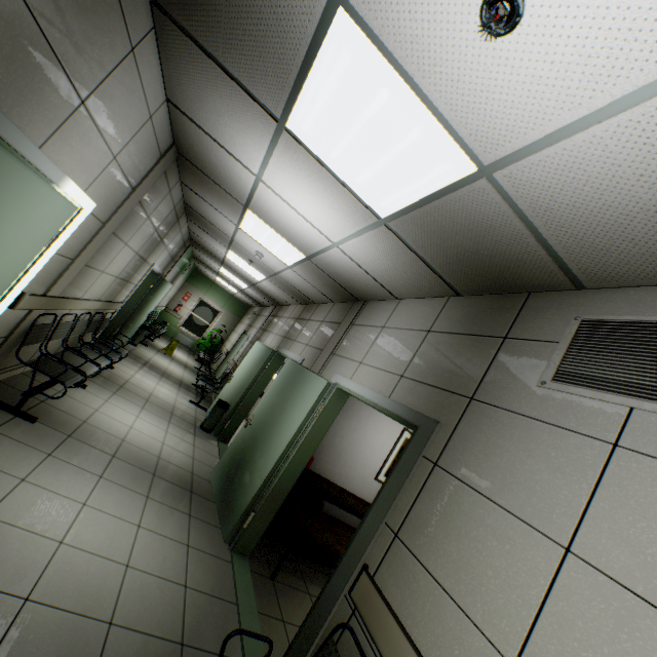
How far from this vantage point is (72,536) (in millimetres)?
2471

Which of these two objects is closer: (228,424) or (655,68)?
(655,68)

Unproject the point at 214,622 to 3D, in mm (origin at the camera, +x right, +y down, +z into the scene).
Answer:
(-885, 2273, 2539)

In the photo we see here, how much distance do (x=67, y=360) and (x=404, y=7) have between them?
4913mm

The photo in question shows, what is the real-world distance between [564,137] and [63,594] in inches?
143

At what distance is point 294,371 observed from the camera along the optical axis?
4.68 m

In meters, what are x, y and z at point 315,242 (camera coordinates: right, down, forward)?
(-0.15, -0.99, 3.81)

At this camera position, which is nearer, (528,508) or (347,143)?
(528,508)

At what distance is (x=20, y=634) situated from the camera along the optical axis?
173cm

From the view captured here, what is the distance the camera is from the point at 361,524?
227 cm

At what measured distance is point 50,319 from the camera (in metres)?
3.97

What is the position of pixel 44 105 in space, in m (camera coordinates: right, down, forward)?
(-1.59, -1.25, 1.83)

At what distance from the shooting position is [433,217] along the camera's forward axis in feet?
7.22

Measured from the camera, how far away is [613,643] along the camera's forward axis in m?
1.11

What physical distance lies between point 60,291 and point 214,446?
365 cm

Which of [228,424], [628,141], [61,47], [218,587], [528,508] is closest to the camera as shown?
[628,141]

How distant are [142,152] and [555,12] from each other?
3414 mm

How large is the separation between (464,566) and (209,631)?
2067 millimetres

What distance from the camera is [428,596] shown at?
166cm

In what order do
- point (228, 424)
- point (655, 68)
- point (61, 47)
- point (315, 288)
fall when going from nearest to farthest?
1. point (655, 68)
2. point (61, 47)
3. point (315, 288)
4. point (228, 424)

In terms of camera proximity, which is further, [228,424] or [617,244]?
[228,424]

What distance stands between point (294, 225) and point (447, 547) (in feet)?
10.6

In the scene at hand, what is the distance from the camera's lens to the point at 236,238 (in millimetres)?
5770
